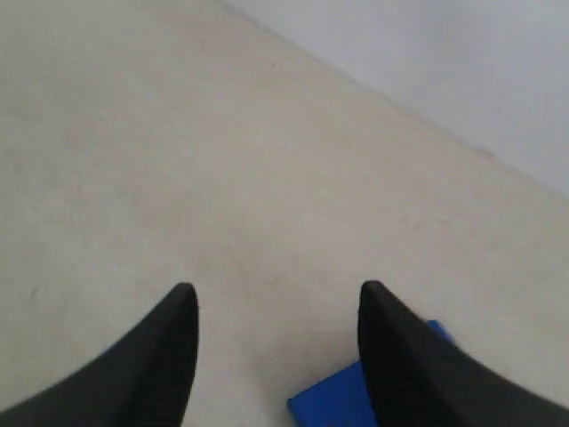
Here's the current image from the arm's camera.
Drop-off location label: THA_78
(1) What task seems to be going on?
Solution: The gripper seems to be picking up or putting down a blue object.
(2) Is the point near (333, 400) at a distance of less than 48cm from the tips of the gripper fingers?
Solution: yes
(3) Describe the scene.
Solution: Two dark gripper fingers reach in from the bottom of a blurry photo, over a plain beige surface. A blue, straight-edged object lies near the bottom, partly hidden by the right finger. A pale grey area fills the top right corner.
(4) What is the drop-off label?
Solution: THA_78
